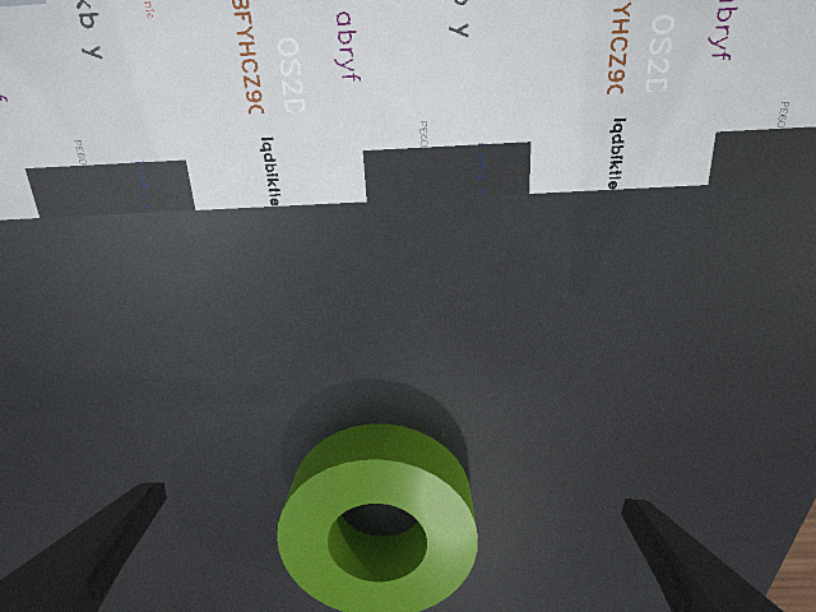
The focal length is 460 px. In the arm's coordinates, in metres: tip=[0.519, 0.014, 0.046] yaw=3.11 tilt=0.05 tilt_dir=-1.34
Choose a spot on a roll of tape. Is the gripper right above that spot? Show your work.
Roll of tape: pixel (369, 560)
Going straight down, the gripper lands at: (401, 399)
Gap right in the image ≈ -0.008 m
Gap up in the image ≈ -0.056 m
Image right, in the arm's axes = (cos(yaw), sin(yaw)) = (cos(3.11), sin(3.11)) = (-1.000, 0.032)
Image up, in the arm's axes = (-sin(yaw), cos(yaw)) = (-0.032, -1.000)
Move = gap right × image right + gap up × image up = -0.008 × (-1.000, 0.032) + (-0.056) × (-0.032, -1.000) = (0.010, 0.056) m
New position = tip + move = (0.519, 0.014) + (0.010, 0.056) = (0.529, 0.070) m
Distance to move = √(0.010² + 0.056²) = 0.057 m
Lined up (within 0.02 m)? 0.057 ≥ 0.02, so no
